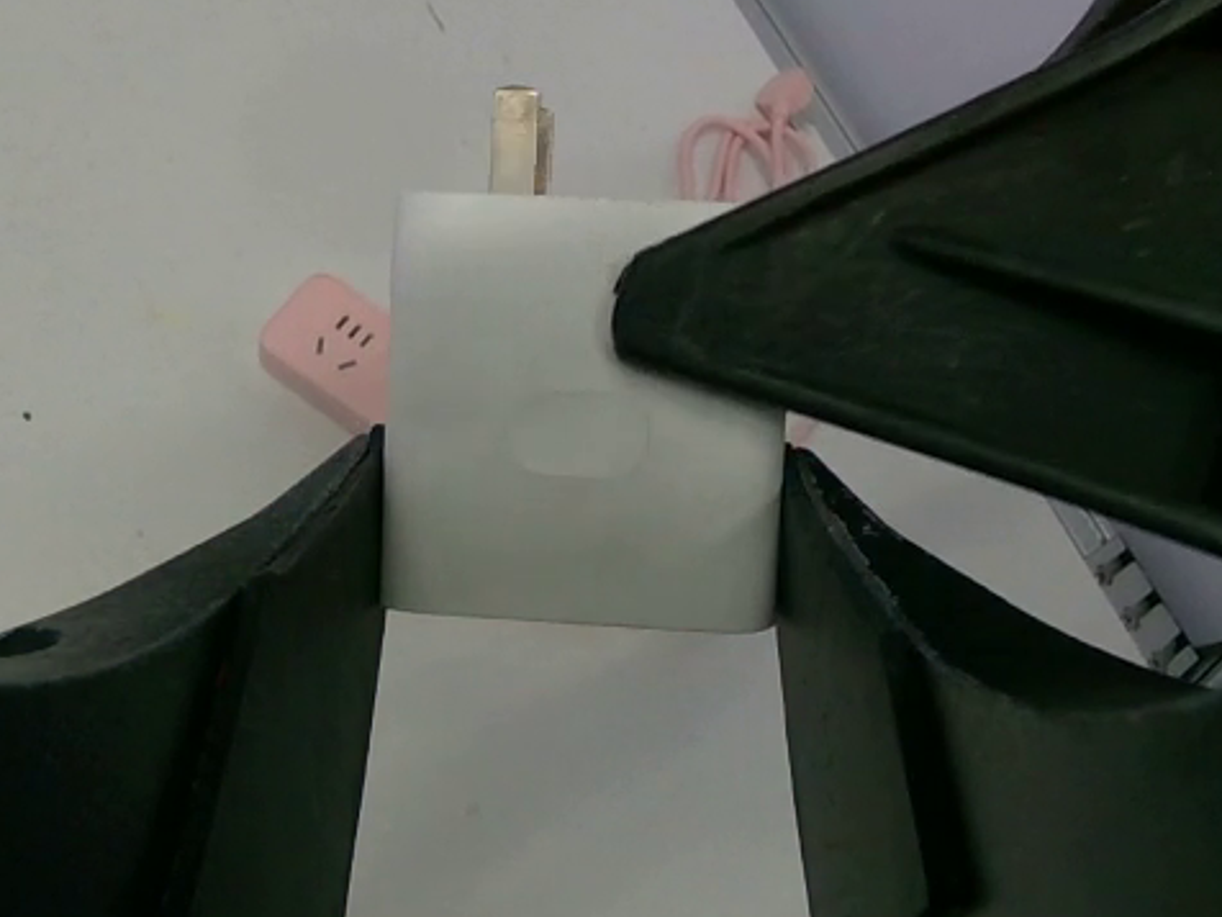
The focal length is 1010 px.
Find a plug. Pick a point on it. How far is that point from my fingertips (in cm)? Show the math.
Where the fingertips would meet: pixel (593, 465), depth ≈ 14.9 cm
Plug: pixel (324, 345), depth ≈ 41.9 cm
Forward = object depth − fingertip depth = 41.9 − 14.9 = 27.0 cm
Right of the fingertips ≈ -12.3 cm
Down from the fingertips ≈ -1.8 cm
Total distance = √(forward² + right² + down²) = √(27.0² + (-12.3)² + (-1.8)²) = 29.7 cm
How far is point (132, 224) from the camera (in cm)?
43.6
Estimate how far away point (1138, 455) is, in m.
0.117
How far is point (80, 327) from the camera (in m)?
0.406
